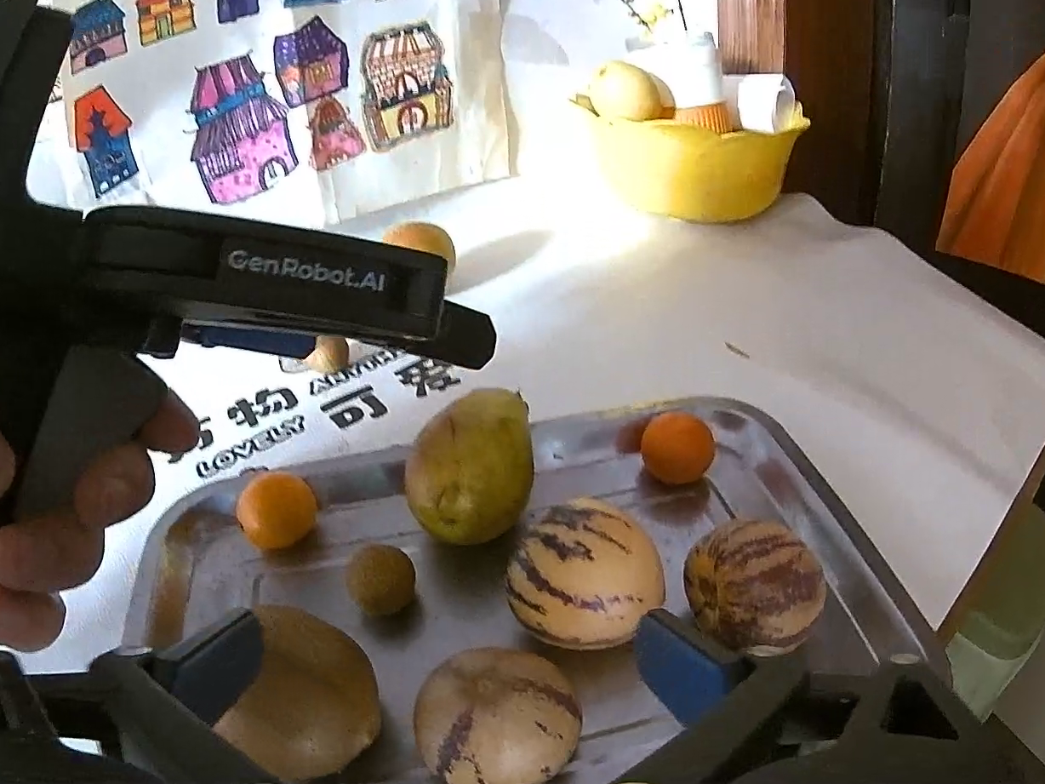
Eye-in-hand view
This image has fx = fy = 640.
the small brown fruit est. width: 3 cm
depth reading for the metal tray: 27 cm
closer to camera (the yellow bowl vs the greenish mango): the greenish mango
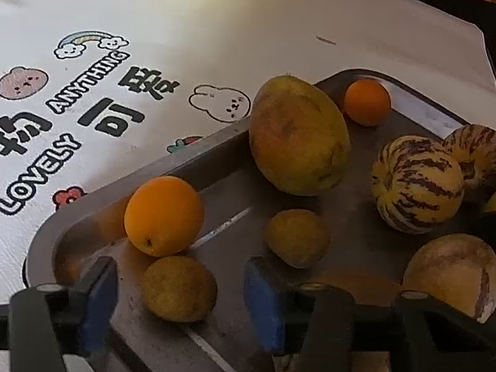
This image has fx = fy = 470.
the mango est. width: 5 cm
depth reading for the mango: 22 cm
